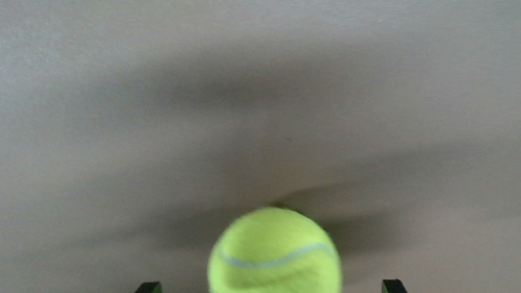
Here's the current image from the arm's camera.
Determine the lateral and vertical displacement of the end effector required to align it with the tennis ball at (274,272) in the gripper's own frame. 0.1 cm to the right, 0.8 cm up
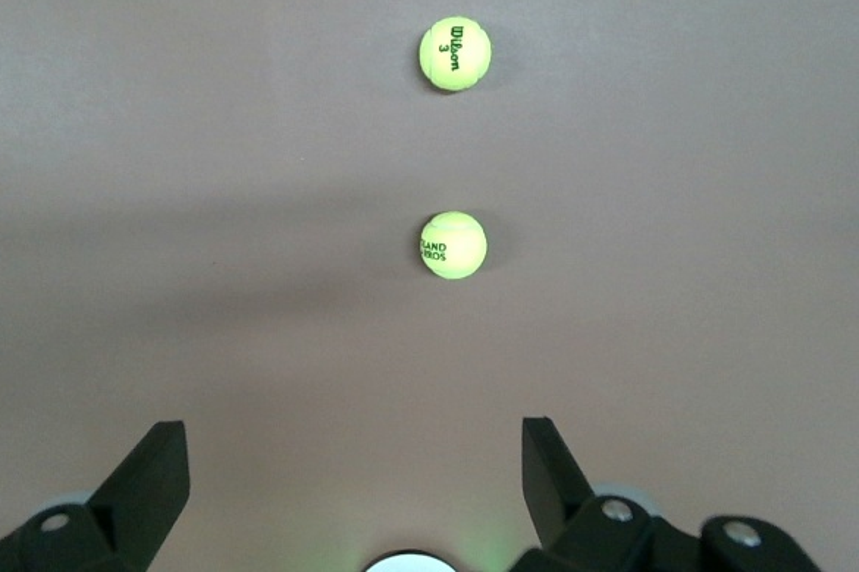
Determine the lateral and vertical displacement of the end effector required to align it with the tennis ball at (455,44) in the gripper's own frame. 7.2 cm to the right, 17.9 cm up
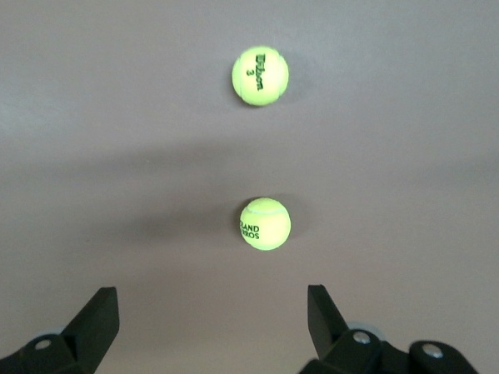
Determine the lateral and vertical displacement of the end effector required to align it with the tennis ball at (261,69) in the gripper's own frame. 4.3 cm to the right, 15.4 cm up
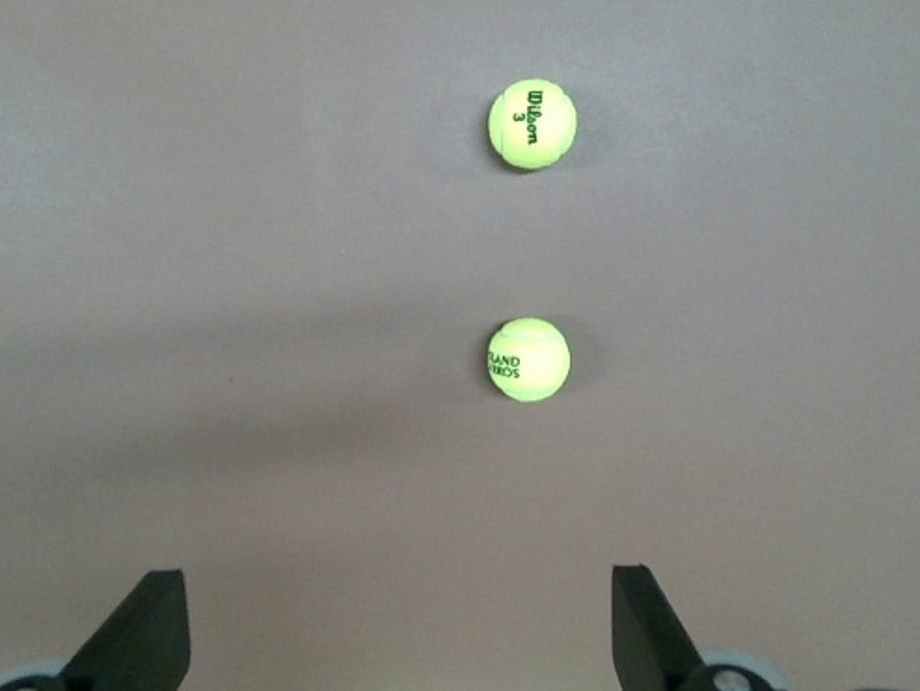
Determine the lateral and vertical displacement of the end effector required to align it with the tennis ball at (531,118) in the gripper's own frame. 7.7 cm to the right, 16.4 cm up
